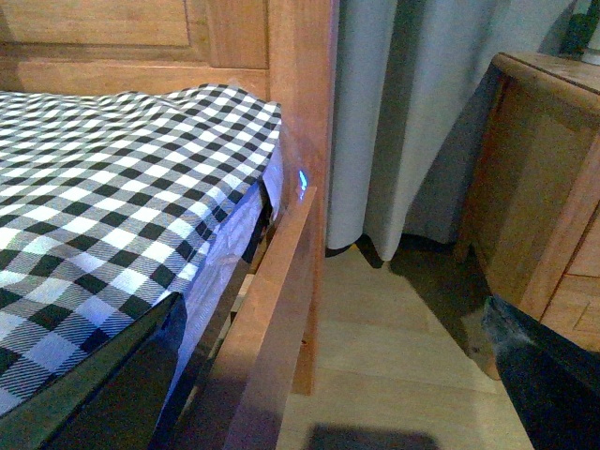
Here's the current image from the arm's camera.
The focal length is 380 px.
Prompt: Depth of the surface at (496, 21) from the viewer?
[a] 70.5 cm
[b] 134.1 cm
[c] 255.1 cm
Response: a

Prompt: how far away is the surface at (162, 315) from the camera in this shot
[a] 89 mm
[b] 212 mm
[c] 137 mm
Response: a

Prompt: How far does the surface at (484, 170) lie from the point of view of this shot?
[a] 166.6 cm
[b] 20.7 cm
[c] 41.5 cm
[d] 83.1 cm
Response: d

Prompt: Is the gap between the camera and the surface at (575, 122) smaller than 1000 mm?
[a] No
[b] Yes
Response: b

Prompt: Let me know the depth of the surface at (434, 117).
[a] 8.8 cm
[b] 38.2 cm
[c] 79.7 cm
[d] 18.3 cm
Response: c

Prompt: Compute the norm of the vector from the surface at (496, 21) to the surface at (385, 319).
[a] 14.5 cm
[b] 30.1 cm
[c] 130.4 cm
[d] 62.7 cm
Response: d

